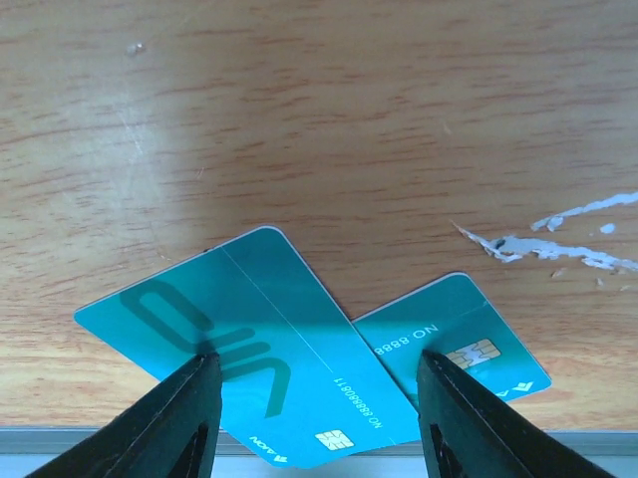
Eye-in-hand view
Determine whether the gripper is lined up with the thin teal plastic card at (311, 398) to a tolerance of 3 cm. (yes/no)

yes

